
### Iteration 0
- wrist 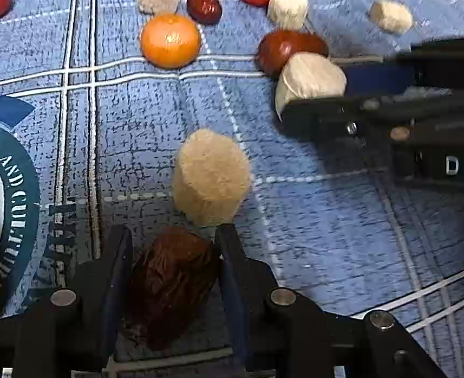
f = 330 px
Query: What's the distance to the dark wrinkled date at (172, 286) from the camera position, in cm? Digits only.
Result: 10.4
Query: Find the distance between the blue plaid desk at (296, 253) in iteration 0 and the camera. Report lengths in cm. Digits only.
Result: 14.1
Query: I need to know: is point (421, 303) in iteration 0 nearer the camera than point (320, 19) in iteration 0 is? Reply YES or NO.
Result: YES

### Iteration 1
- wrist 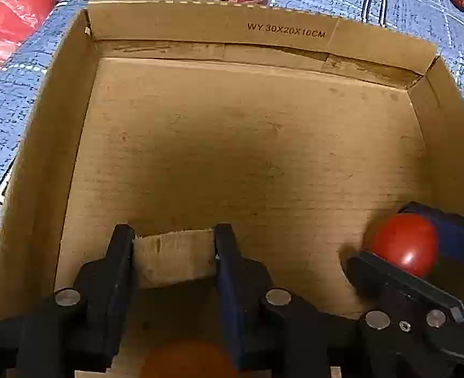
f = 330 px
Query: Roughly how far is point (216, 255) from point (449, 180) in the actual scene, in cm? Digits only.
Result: 14.1
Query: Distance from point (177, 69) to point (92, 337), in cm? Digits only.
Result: 13.8
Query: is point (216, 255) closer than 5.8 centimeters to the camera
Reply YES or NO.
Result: NO
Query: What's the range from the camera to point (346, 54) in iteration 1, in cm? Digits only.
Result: 16.5
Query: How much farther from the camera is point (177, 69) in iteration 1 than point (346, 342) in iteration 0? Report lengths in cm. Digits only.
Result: 9.1
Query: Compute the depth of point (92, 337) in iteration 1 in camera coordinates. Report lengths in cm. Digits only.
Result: 6.9
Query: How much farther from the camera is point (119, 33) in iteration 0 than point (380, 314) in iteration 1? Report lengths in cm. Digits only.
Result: 11.0
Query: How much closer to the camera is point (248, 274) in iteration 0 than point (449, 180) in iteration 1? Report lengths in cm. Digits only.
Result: 6.5
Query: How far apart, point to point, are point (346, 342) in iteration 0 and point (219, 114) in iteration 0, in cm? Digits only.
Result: 12.7
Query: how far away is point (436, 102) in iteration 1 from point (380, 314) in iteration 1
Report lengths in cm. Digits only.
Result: 14.9
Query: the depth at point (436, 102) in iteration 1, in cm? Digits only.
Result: 16.9
